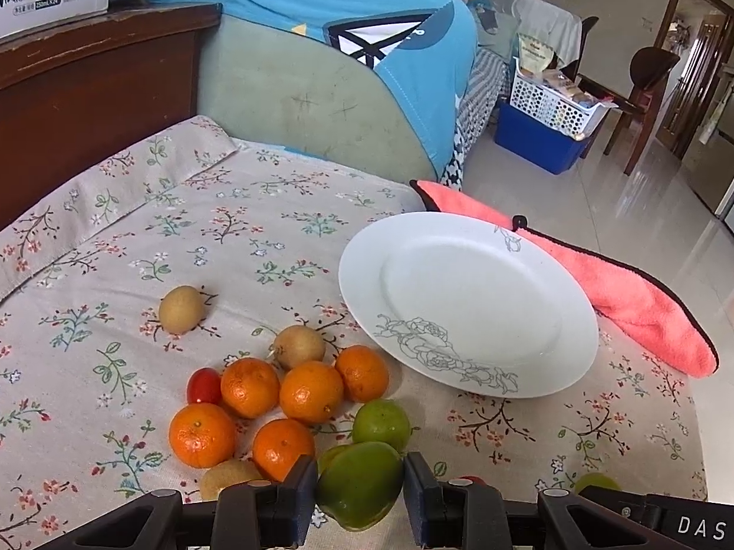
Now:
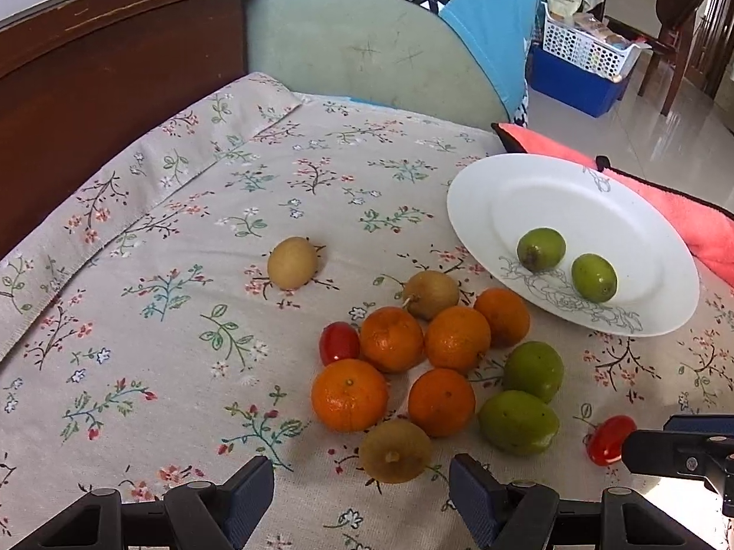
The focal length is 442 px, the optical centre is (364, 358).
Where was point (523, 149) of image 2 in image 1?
[437, 207]
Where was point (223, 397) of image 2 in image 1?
[103, 425]
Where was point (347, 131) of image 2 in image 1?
[272, 181]
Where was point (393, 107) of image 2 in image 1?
[324, 159]
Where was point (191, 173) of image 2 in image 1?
[120, 212]
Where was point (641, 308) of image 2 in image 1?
[523, 368]
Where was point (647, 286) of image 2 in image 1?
[536, 347]
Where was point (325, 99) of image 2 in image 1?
[260, 147]
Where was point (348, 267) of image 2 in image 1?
[232, 316]
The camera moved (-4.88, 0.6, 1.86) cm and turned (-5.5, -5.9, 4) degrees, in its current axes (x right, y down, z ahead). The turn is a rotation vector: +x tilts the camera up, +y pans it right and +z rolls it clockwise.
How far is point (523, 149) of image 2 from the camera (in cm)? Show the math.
Same point in image 1: (437, 207)
Lens distortion: too large to triangulate
Depth ≈ 35.0 cm
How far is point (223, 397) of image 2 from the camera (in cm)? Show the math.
Same point in image 1: (103, 425)
Lens distortion: too large to triangulate
Depth ≈ 20.3 cm
